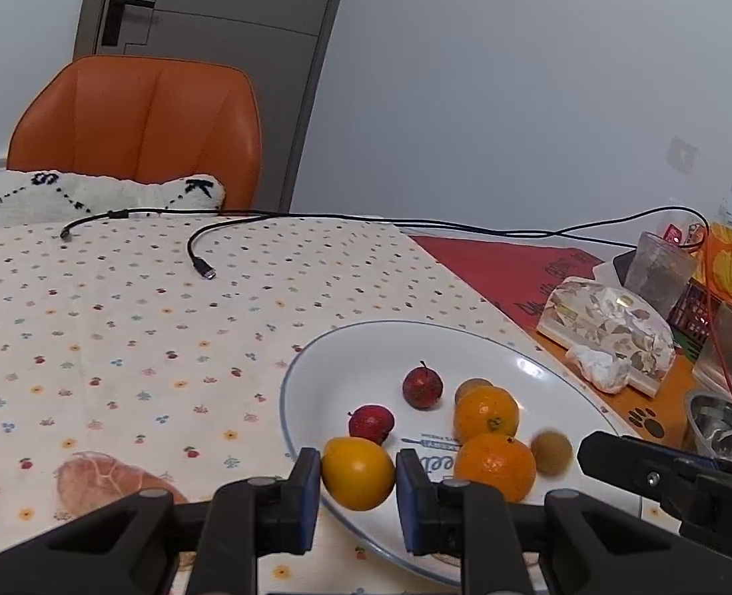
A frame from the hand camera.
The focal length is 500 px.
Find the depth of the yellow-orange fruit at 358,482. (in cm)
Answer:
The yellow-orange fruit at 358,482 sits about 14.2cm away.
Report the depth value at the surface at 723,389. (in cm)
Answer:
Roughly 48.0cm from the viewpoint.
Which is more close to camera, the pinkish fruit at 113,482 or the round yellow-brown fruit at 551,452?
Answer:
Should be the pinkish fruit.
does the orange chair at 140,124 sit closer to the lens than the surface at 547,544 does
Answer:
no
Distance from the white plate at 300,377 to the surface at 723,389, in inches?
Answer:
About 20.6in, straight-line.
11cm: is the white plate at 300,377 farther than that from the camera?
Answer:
yes
